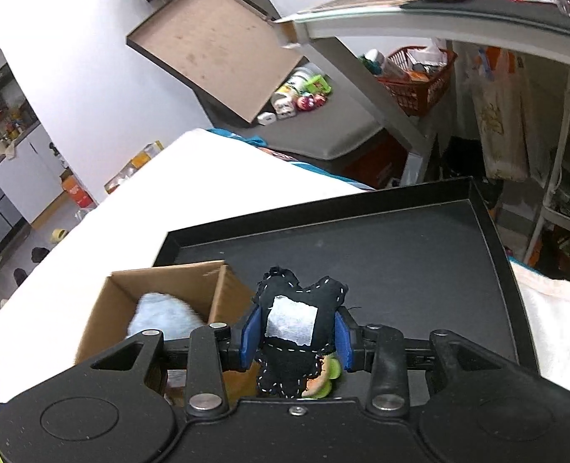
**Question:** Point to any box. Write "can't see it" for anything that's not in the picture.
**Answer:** (x=156, y=292)

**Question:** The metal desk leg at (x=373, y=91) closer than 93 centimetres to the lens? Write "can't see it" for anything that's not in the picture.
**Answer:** Yes.

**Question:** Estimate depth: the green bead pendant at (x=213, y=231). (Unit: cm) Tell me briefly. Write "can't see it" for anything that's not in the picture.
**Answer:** can't see it

